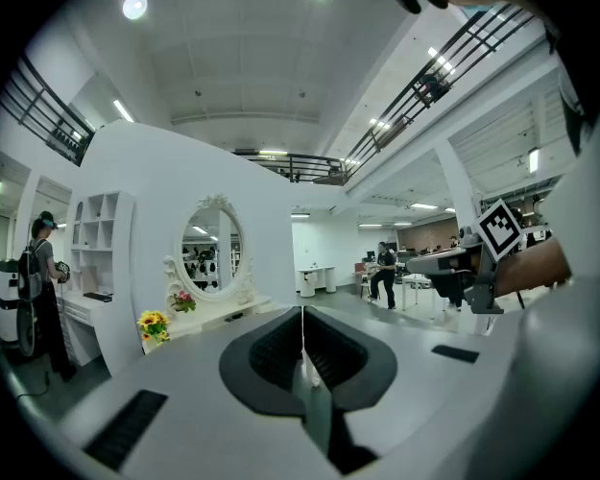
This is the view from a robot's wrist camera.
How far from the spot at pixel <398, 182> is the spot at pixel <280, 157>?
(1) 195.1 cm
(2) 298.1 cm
2
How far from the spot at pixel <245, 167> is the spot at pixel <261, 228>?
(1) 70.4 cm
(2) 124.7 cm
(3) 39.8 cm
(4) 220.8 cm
1
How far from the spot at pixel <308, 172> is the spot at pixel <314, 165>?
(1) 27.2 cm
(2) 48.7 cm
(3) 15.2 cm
1
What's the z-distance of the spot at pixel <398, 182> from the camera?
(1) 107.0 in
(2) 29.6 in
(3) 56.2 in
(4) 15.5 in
1
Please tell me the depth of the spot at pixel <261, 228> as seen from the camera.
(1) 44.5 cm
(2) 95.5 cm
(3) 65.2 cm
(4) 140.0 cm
4
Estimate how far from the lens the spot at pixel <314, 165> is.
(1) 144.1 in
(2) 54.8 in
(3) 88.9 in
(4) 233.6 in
1
